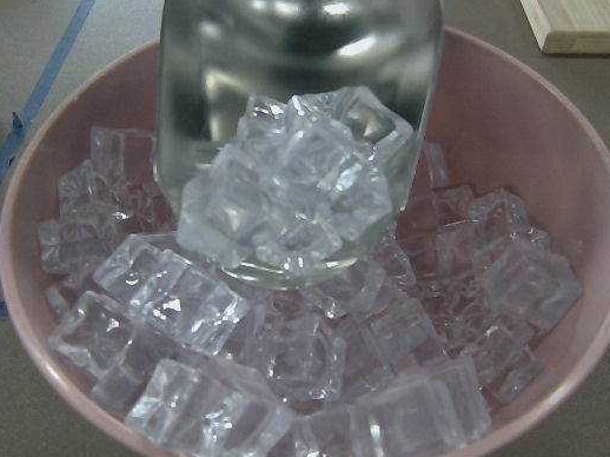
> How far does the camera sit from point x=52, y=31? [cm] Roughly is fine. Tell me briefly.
The camera sees point x=52, y=31 at a depth of 41 cm.
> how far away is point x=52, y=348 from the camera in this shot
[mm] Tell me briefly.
The estimated depth of point x=52, y=348 from the camera is 153 mm.
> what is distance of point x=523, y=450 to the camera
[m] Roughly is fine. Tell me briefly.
From where the picture was taken, point x=523, y=450 is about 0.22 m away.
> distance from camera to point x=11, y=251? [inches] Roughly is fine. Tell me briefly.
From the viewpoint of this photo, point x=11, y=251 is 7 in away.
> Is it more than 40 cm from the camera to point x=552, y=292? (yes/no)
no
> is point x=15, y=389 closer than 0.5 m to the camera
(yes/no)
yes
